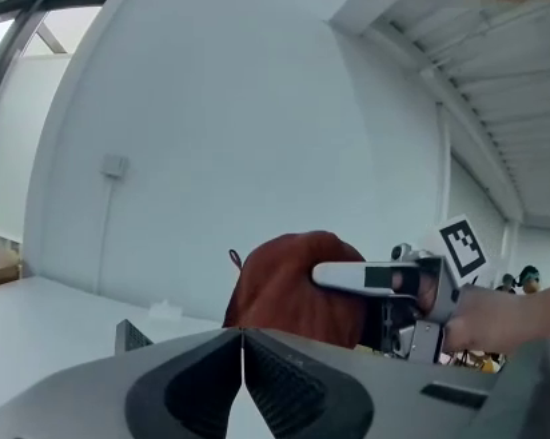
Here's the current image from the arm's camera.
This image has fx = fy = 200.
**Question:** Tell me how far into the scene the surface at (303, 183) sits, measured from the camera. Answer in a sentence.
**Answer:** Along the camera's viewing axis, the surface at (303, 183) is 85.9 cm out.

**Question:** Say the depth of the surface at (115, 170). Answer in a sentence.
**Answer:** The depth at the surface at (115, 170) is 57.4 cm.

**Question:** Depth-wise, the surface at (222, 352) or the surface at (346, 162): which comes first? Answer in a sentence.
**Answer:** Depth-wise, of the surface at (222, 352) and the surface at (346, 162), the nearer is the surface at (222, 352).

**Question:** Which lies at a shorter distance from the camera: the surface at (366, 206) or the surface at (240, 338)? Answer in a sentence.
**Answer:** The surface at (366, 206) and the surface at (240, 338) differ in depth, and the closer of them is the surface at (240, 338).

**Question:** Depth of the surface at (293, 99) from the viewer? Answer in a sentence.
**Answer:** The distance from the camera to the surface at (293, 99) is 83.9 cm.

